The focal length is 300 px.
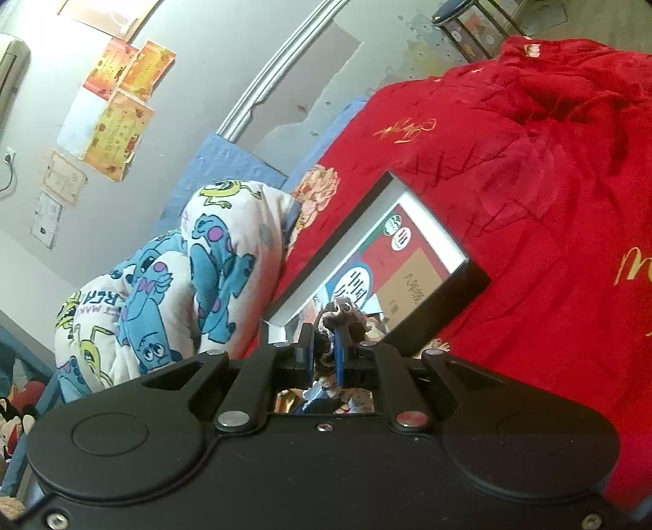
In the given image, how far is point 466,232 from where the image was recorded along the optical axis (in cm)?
26.7

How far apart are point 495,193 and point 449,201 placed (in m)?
0.060

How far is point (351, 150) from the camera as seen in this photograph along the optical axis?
0.673 m

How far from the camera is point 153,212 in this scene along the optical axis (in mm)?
1261

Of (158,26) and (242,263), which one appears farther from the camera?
(158,26)

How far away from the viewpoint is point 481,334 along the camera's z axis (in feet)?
0.660

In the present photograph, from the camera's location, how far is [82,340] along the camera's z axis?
1.801 ft

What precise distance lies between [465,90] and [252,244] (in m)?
0.488

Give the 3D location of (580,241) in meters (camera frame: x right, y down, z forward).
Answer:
(0.180, -0.010, 0.157)

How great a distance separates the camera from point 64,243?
3.896 feet

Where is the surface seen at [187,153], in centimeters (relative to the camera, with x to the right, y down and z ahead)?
(-60.9, -45.4, 119.8)

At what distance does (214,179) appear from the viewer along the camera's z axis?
125.4 centimetres

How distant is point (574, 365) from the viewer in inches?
4.85

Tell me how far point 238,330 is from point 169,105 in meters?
1.088

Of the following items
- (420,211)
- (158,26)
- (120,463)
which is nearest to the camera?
(120,463)

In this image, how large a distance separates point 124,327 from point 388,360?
2.344 feet

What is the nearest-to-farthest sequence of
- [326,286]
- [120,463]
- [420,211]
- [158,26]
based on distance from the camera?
[120,463]
[420,211]
[326,286]
[158,26]

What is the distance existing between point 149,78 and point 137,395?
57.82 inches

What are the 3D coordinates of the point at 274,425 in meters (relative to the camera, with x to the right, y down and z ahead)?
(-0.010, 0.035, 0.055)

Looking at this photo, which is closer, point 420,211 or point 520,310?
point 520,310

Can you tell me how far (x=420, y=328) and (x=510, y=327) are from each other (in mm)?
76

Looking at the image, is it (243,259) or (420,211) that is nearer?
(420,211)

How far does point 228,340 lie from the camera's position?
0.587 meters
